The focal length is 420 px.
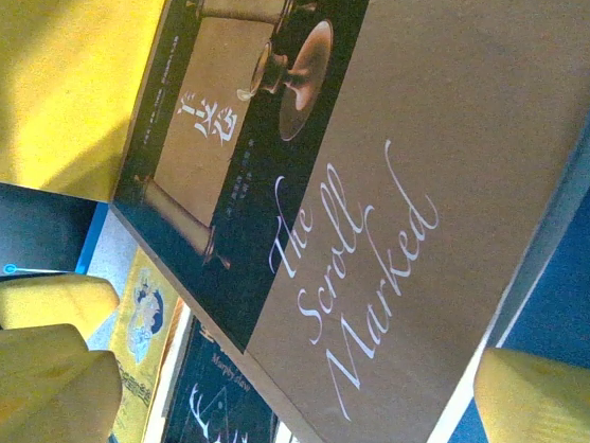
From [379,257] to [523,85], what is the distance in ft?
0.150

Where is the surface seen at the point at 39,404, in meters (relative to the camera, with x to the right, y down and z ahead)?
(-0.042, 0.030, 0.067)

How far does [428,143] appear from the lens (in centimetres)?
9.0

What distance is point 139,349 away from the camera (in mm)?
465

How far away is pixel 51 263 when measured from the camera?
67.8 centimetres

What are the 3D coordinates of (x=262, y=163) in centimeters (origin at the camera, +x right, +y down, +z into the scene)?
(-1.1, -1.9, 13.4)

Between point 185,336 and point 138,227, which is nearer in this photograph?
point 138,227

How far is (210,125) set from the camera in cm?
16.2

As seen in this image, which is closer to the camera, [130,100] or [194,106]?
[194,106]

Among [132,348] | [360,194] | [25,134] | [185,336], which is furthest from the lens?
[132,348]

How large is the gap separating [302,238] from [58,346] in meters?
0.101

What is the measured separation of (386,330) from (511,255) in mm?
33

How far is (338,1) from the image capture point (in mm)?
114

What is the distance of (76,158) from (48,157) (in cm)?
1.4

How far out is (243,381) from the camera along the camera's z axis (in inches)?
13.48

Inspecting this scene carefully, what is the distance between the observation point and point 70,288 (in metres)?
0.207

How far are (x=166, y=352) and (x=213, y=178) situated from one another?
1.051 feet

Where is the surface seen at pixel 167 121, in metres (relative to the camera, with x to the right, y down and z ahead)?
(-0.060, -0.048, 0.195)

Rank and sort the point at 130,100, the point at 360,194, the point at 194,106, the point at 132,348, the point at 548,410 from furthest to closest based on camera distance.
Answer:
the point at 132,348 → the point at 130,100 → the point at 194,106 → the point at 360,194 → the point at 548,410

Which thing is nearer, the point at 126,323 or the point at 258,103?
the point at 258,103

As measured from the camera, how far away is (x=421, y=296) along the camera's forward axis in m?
0.090

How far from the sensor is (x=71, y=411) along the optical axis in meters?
0.075

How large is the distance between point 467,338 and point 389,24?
0.244ft
